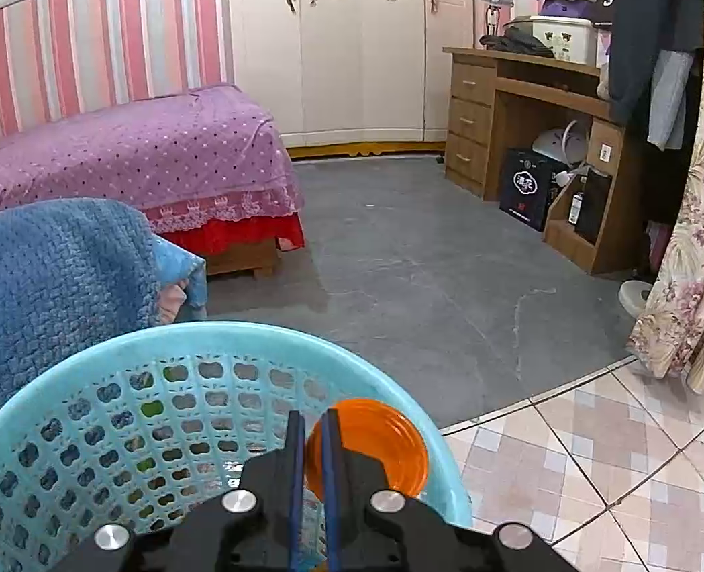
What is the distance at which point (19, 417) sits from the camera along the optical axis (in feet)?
0.55

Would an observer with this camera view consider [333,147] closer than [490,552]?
No

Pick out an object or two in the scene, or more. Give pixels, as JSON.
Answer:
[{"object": "orange clip", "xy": [376, 450]}]

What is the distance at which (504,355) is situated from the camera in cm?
98.3

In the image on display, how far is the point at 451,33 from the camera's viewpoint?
2.31 metres

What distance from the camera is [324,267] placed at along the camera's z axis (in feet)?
4.37

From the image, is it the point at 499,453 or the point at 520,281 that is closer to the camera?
the point at 499,453

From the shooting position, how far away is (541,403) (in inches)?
33.11

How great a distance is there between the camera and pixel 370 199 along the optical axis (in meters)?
1.90

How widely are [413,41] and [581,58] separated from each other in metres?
1.18

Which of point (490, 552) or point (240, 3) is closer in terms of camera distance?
point (490, 552)

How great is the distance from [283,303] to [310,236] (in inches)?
17.66

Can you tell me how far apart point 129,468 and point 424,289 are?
1.06 meters

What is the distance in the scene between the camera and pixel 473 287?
1.25 m

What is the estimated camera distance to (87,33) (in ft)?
6.64

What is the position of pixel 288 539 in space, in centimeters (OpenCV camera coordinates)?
(-1.1, 4.7, 6.6)

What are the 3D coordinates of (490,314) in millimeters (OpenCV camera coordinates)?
(396, 76, 1131)

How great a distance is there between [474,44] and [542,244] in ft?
5.56
